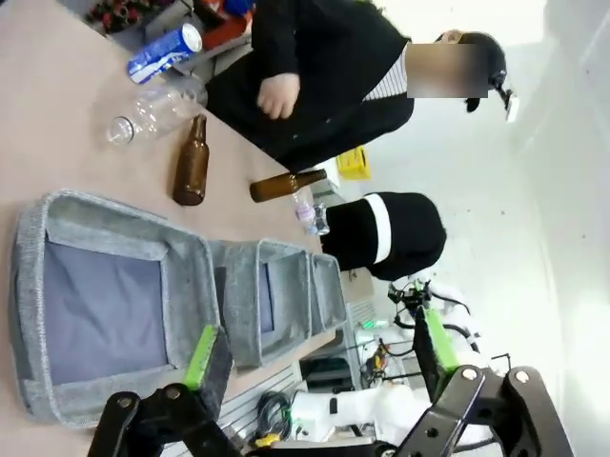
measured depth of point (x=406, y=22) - 8.5 feet.
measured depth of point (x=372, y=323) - 8.3 feet.
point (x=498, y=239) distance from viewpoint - 10.2 feet.
